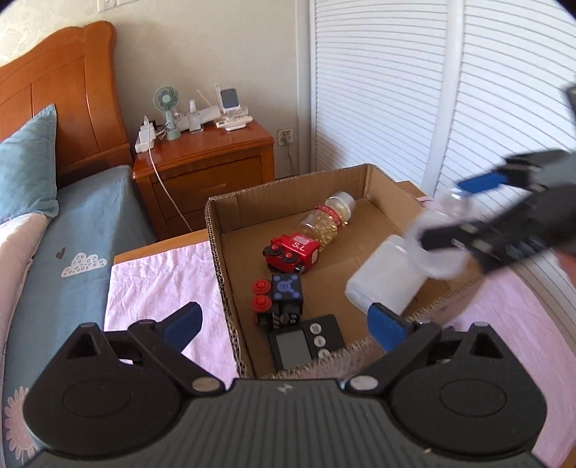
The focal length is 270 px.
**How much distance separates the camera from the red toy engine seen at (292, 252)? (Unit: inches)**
11.8 in.

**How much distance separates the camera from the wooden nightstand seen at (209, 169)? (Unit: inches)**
32.5 in.

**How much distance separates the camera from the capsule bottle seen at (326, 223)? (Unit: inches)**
12.5 in.

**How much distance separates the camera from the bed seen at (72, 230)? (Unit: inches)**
21.9 in.

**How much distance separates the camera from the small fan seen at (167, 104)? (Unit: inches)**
32.3 in.

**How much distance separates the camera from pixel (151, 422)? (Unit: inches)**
1.7 in.

